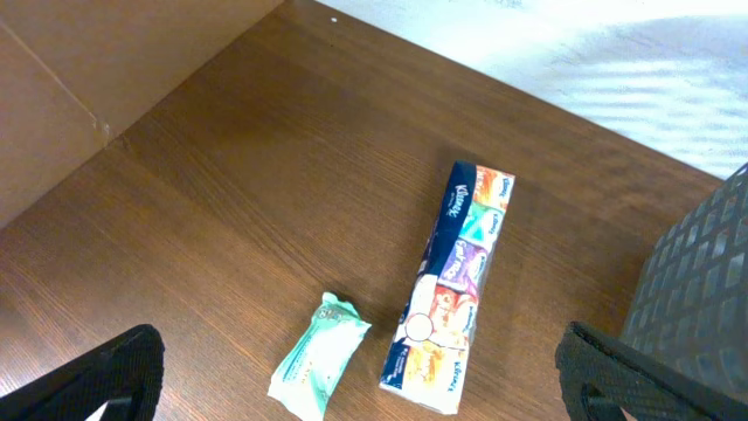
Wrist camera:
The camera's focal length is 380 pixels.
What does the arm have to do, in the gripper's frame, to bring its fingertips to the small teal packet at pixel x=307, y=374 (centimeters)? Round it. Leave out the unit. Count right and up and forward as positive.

[-6, -23, +18]

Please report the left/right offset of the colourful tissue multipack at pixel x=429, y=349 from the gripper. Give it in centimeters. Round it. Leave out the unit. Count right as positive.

+5

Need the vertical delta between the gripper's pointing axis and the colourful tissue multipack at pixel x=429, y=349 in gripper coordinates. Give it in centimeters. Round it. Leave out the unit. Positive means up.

-20

